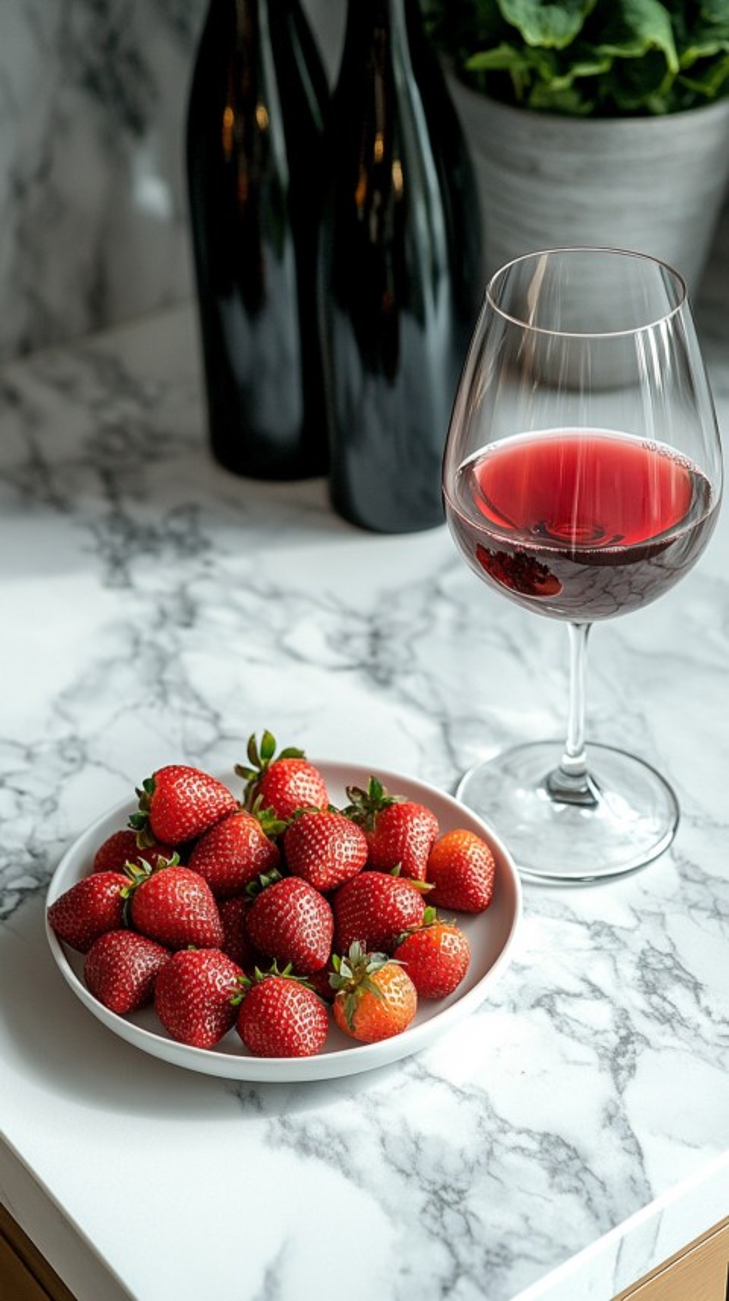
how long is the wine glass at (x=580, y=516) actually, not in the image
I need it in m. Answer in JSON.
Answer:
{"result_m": 0.220}
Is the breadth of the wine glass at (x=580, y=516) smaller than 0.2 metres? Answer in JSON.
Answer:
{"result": true}
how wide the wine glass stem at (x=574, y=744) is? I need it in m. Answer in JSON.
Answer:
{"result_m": 0.006}
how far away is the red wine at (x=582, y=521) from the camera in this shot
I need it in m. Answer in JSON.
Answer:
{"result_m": 0.849}
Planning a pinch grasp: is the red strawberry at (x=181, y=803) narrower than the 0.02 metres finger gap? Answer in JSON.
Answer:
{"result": false}
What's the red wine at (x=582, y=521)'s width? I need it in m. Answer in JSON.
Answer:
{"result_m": 0.091}
